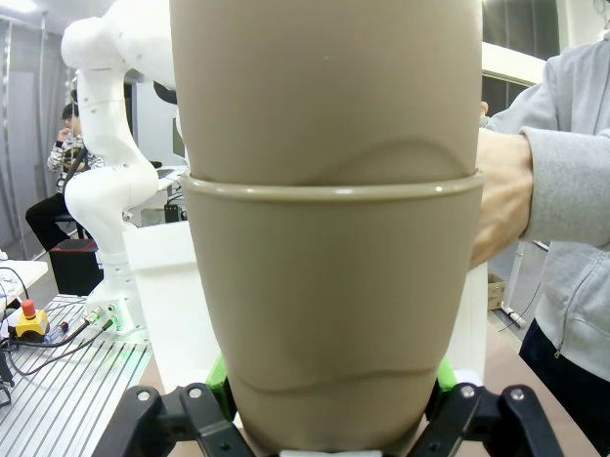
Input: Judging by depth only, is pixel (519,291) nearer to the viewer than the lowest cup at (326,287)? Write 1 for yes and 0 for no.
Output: 0
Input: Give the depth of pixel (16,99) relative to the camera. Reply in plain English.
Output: The z-distance from the camera to pixel (16,99) is 265.6 cm.
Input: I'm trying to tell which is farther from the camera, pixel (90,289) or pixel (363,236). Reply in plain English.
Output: Between pixel (90,289) and pixel (363,236), the more distant from the lens is pixel (90,289).
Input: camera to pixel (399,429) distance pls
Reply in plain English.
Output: Pixel (399,429) lies at roughly 9.0 cm from the camera.
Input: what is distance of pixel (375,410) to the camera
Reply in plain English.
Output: From the lens, pixel (375,410) is about 8.2 cm away.
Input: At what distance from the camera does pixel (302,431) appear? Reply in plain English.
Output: Relative to the camera, pixel (302,431) sits at a depth of 8.5 cm.
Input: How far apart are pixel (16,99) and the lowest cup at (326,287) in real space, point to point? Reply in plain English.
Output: The 3D distance between pixel (16,99) and the lowest cup at (326,287) comes to 425.6 cm.
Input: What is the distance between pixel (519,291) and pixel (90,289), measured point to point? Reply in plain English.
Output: The 3D distance between pixel (519,291) and pixel (90,289) comes to 326.4 cm.
